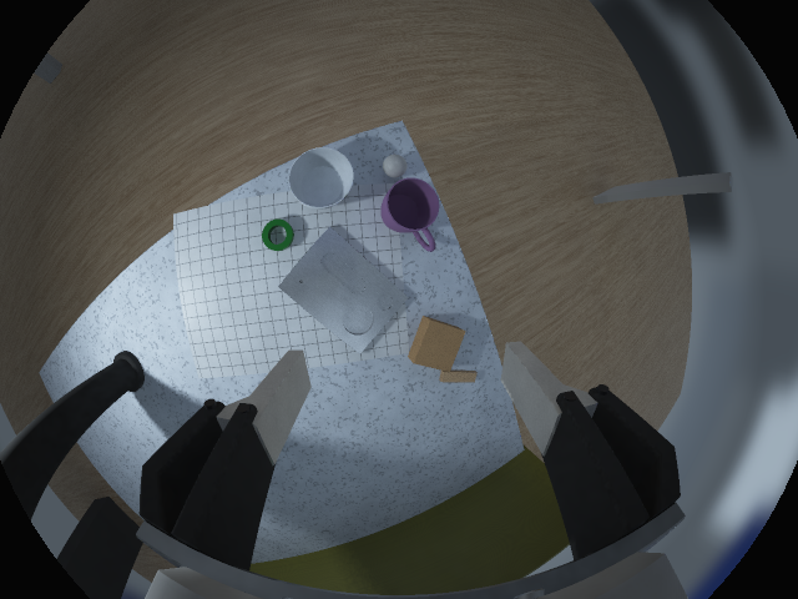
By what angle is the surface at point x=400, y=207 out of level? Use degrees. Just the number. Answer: 0
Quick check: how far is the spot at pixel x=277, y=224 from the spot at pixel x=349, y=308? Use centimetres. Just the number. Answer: 19.3
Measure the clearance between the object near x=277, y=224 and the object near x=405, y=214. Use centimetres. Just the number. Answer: 15.1
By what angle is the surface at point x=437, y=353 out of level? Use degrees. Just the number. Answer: 0
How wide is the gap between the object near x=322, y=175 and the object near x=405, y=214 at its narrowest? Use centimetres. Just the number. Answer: 5.5
